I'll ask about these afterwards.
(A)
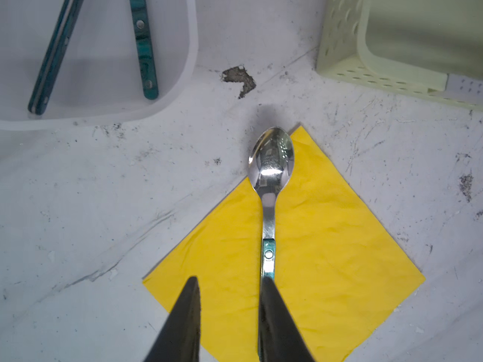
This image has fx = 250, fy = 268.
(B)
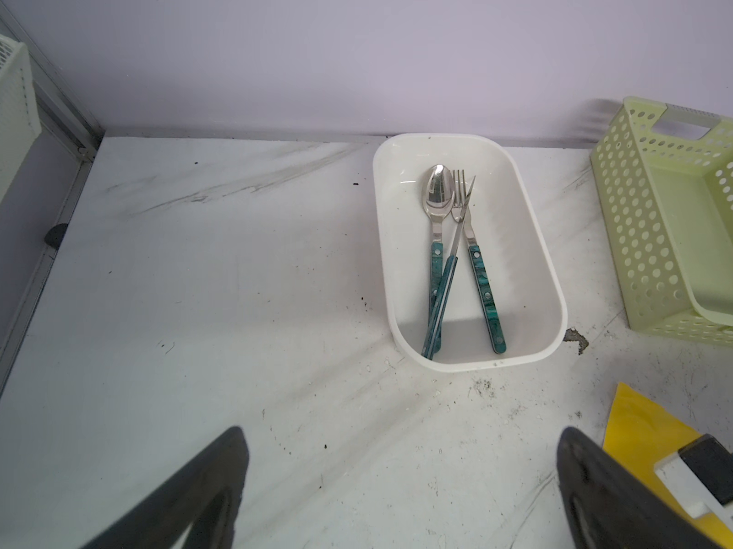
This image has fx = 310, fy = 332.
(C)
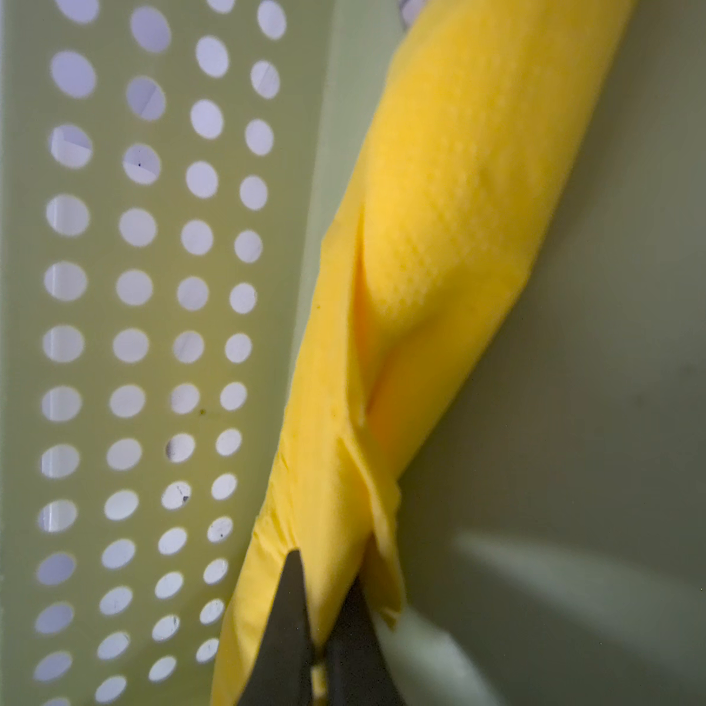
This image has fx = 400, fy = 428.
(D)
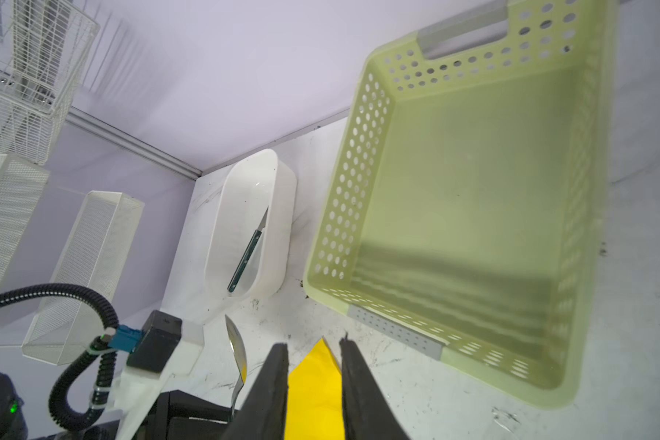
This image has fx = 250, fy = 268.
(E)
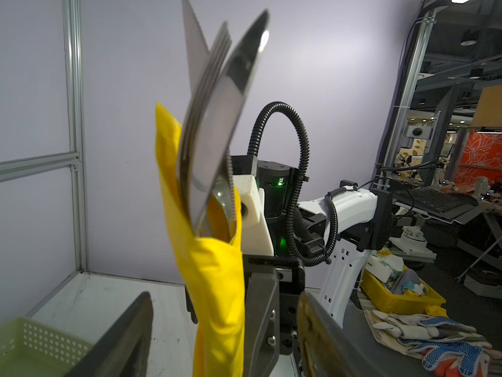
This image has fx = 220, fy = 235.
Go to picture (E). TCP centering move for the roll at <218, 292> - 3 mm left and 21 mm up
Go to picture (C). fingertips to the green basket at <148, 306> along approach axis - 38 mm
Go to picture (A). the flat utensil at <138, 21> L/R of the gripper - left
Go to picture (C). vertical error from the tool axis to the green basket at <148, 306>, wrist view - 47 mm up
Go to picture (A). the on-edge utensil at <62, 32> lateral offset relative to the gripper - 127 mm left
